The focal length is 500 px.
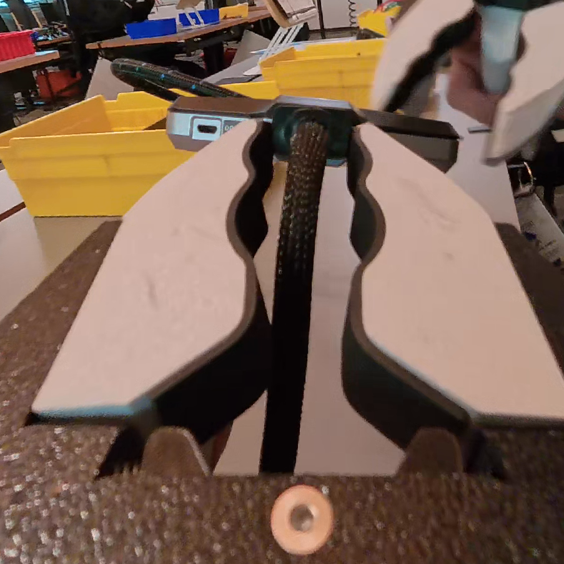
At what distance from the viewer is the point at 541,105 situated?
188mm

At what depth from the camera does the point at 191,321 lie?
0.254ft

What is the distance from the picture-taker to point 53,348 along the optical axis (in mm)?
75

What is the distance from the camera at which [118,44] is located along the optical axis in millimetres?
3175

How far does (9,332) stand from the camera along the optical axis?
0.254ft

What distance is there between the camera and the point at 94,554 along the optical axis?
5.4 centimetres
